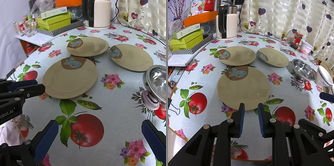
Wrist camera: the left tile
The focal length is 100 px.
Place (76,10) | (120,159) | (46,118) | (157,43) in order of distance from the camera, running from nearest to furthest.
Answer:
(120,159) → (46,118) → (157,43) → (76,10)

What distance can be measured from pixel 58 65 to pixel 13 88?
0.562 feet

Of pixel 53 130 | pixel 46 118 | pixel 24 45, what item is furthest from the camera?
pixel 24 45

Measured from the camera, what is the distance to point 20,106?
9.0cm

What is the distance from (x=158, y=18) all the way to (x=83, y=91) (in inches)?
22.57

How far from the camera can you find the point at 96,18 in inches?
17.21

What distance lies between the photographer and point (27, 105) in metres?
0.23

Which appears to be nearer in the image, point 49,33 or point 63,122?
point 63,122

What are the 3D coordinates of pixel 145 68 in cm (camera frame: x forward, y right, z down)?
(24.0, 17.3, -4.4)

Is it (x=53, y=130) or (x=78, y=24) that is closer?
(x=53, y=130)

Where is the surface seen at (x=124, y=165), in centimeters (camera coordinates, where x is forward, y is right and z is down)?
(11.8, 6.7, 14.4)

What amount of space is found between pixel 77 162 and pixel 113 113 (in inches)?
4.76

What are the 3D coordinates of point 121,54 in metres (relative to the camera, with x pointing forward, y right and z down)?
(0.302, 0.125, -0.098)

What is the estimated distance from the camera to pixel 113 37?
0.41 m

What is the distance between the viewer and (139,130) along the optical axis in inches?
6.12

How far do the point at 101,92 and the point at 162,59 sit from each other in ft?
0.99

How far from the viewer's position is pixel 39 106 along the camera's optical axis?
0.729 ft

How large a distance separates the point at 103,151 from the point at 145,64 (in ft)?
0.89

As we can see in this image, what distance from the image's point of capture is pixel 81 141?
16.1 cm

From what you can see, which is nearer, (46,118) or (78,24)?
(46,118)

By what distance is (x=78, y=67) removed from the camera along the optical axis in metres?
0.28

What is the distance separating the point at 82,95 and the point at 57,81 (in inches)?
3.25

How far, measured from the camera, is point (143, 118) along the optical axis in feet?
0.56
